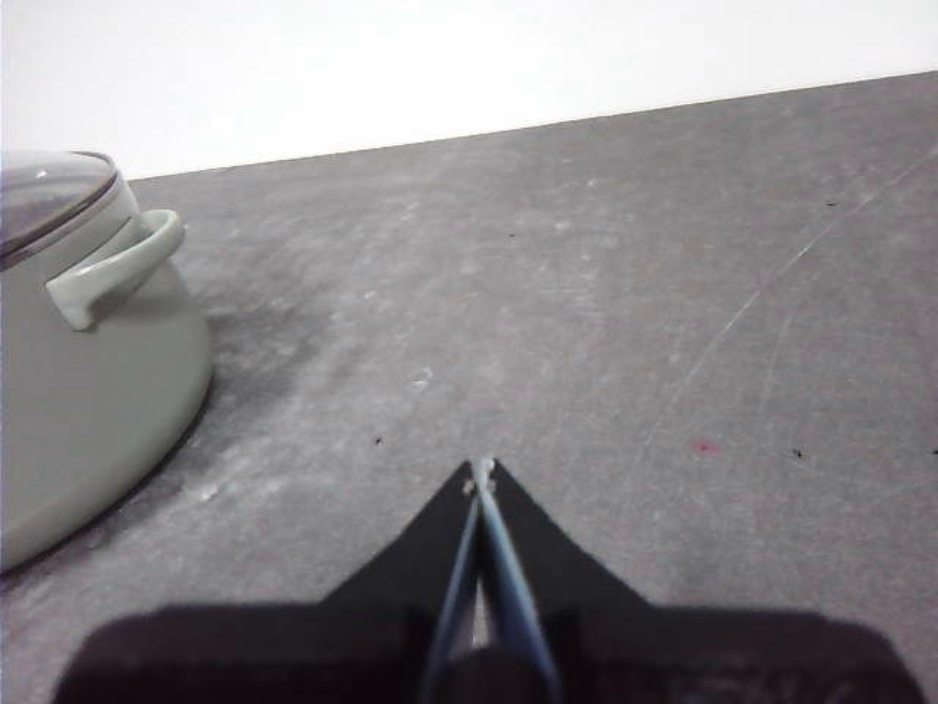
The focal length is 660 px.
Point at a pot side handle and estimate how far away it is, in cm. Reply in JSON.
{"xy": [95, 277], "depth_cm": 27.6}
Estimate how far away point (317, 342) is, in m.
0.44
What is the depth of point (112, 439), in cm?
30.6
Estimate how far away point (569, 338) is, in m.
0.38
